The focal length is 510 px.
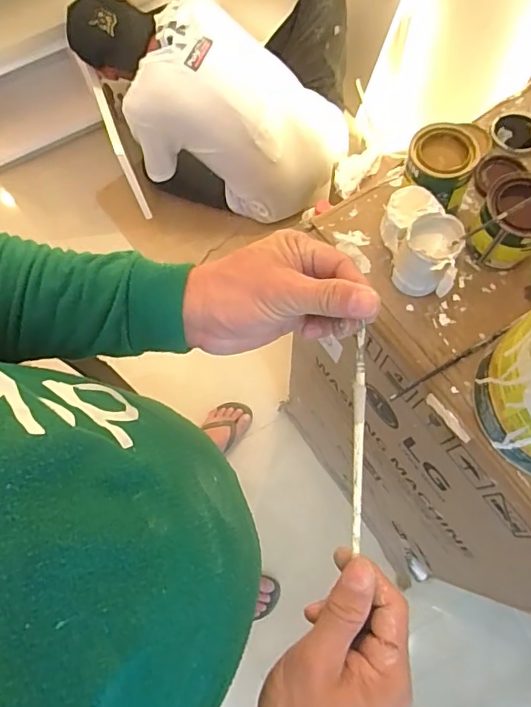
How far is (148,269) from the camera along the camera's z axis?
1.144 ft

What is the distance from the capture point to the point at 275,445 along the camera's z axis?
1370 millimetres

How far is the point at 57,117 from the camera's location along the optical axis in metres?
1.718

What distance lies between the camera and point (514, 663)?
123.5 cm

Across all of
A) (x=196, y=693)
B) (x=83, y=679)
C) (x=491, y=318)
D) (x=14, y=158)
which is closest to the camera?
(x=83, y=679)

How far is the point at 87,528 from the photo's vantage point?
23.2 centimetres

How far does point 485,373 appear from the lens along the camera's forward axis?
1.640ft

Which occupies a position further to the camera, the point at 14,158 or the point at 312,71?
the point at 14,158

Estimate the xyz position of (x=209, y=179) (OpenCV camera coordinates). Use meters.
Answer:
(-0.164, -0.505, 1.488)

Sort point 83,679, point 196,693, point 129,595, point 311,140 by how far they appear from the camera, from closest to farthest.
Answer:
1. point 83,679
2. point 129,595
3. point 196,693
4. point 311,140

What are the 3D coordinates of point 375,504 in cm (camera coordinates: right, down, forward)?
(24.7, 33.9, 114.9)

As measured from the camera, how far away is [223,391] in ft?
4.639

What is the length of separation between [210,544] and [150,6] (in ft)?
4.956

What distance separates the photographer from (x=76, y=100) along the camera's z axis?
1.697m

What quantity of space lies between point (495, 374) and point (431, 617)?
1.185m

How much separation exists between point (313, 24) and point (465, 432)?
1.232m

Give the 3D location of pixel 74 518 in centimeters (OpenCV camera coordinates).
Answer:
(-8.4, 7.3, 22.7)

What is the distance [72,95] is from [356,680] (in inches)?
74.37

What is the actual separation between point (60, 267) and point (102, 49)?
1.156m

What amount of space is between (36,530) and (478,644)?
4.738 ft

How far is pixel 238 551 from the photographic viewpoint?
1.078 feet

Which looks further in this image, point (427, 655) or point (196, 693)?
point (427, 655)

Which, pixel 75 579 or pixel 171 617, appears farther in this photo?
pixel 171 617
